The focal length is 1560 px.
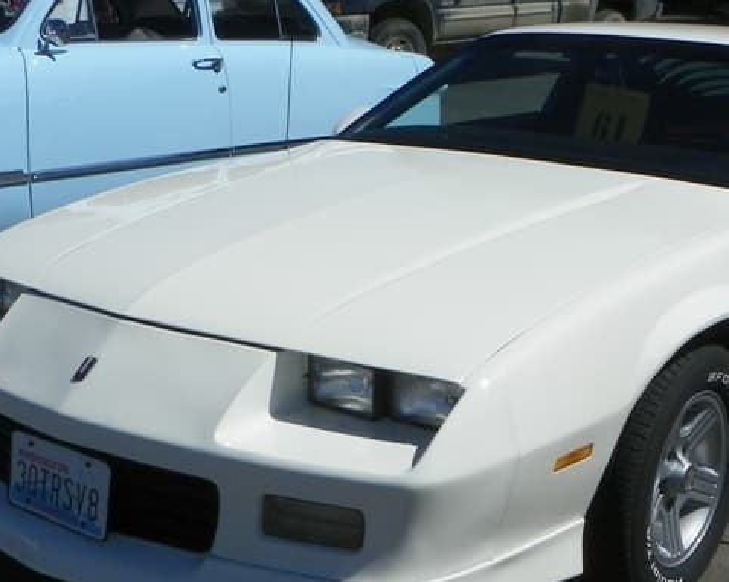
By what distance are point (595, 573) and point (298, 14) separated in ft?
15.6

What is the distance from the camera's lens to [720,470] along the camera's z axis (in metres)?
4.12

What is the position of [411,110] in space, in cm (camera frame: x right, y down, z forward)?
(16, -63, 544)

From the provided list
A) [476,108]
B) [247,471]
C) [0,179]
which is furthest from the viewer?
[0,179]

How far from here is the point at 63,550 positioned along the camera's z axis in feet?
11.5

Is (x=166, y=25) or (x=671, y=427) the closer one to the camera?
(x=671, y=427)

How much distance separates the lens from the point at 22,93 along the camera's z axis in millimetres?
6607

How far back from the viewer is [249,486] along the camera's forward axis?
3.26 m

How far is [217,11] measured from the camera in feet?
24.9

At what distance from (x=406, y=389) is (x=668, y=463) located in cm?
89

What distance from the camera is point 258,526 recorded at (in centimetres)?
329

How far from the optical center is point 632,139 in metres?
4.83

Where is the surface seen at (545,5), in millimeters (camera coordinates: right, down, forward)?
(1868, -2953, 16148)

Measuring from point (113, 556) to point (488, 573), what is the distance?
2.71 feet

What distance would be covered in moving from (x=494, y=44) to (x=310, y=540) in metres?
2.72

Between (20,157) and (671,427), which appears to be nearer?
(671,427)

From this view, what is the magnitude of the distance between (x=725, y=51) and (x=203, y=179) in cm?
171

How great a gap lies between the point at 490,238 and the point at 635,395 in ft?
2.03

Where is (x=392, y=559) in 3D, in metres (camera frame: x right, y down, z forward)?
(0.06, 0.56, 3.21)

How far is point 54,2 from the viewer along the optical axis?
6874 mm

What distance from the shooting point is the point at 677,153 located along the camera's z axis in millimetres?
4709

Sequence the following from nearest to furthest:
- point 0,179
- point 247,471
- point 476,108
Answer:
point 247,471 → point 476,108 → point 0,179

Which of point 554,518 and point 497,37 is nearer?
point 554,518
